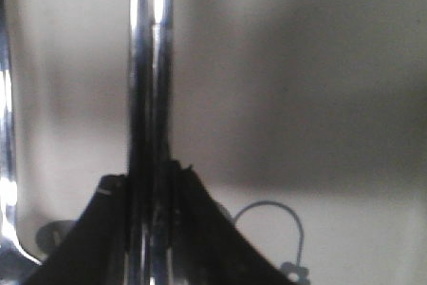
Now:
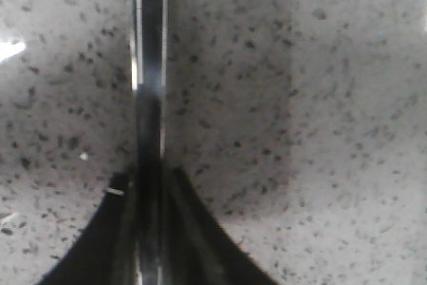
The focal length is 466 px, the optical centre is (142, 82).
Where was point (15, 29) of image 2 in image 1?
out of view
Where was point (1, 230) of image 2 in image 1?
out of view
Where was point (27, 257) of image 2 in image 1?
out of view
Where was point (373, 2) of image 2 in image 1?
out of view
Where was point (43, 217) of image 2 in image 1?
out of view
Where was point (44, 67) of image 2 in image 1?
out of view
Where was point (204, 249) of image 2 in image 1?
on the gripper
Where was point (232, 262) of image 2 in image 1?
on the gripper
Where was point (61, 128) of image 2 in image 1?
out of view
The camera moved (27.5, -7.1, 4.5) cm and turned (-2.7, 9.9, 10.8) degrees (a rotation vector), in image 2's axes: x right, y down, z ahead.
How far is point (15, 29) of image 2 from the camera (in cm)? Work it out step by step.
Same point in image 1: out of view, so can't triangulate
Depth by eye: about 10.8 cm
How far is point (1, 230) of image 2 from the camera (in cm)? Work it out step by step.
Same point in image 1: out of view, so can't triangulate
Depth by eye: about 12.4 cm
